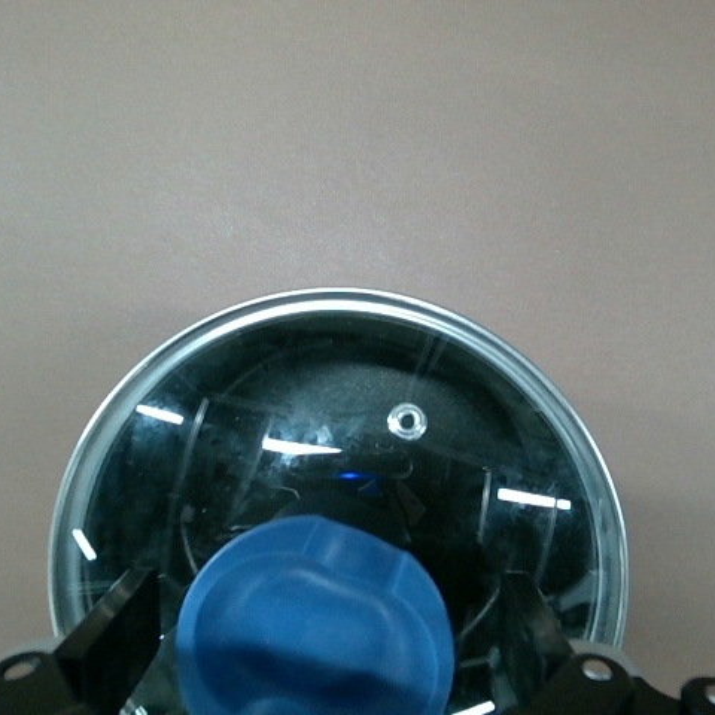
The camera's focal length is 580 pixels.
[INFO] gripper line to the lid at 371,402, vertical (wrist cam) (centimetres; positive means up): 4.5
[INFO] the lid at 371,402 L/R: right
[INFO] depth to the lid at 371,402 (centimetres): 20.5
